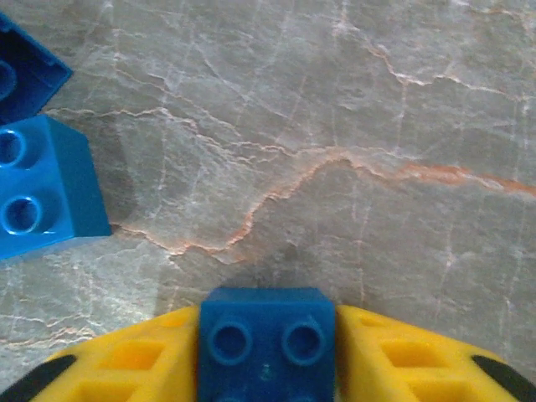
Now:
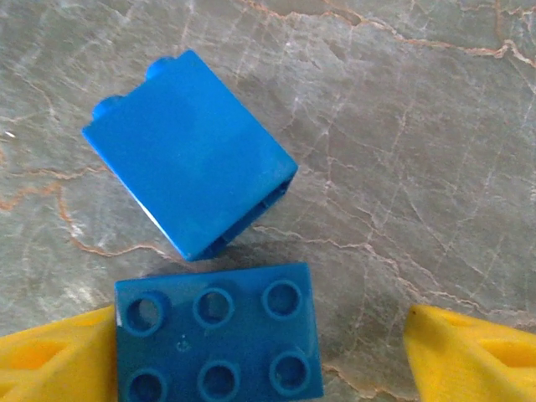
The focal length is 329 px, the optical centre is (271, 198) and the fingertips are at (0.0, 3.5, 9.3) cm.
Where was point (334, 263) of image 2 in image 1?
[131, 132]
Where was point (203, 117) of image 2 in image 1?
out of view
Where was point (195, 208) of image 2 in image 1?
out of view
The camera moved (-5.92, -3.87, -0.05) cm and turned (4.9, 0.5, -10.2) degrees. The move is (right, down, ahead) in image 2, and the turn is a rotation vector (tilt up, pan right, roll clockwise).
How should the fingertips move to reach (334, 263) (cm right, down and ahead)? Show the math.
In image 1: (131, 132)
Lens distortion: small
Without the rotation = (131, 132) rotated by (-4.9, -0.5, 10.2) degrees = (141, 137)
Parallax in x = 141 − 334 = -193 px
Pixels from centre = 141 − 271 = -130 px
Depth = (focal length × move right − pixels from centre × move ahead) ÷ parallax = (329 × (-5.92) − (-130) × (-0.05)) ÷ (-193) = (-1947.68 − 6.5) ÷ (-193) = -1954.18 ÷ (-193) = 10.1 cm
Right of the camera = (x − centre x) × depth ÷ focal length = (334 − 271) × 10.1 ÷ 329 = 1.9 cm
Down from the camera = (y − centre y) × depth ÷ focal length = (263 − 198) × 10.1 ÷ 329 = 2.0 cm
Offset = (right, down, depth) − fingertips = (1.9, 2.0, 10.1) − (0.0, 3.5, 9.3) = (1.9, -1.5, 0.8) cm
Between the fingers? maybe
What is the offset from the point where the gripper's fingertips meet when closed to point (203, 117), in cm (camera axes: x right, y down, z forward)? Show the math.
In image 1: out of view, so can't triangulate
Estimated depth ≈ 7.8 cm
Right of the camera = (x − centre x) × depth ÷ focal length = (203 − 271) × 7.8 ÷ 329 = -1.6 cm
Down from the camera = (y − centre y) × depth ÷ focal length = (117 − 198) × 7.8 ÷ 329 = -1.9 cm
Offset = (right, down, depth) − fingertips = (-1.6, -1.9, 7.8) − (0.0, 3.5, 9.3) = (-1.6, -5.4, -1.5) cm
Between the fingers? no
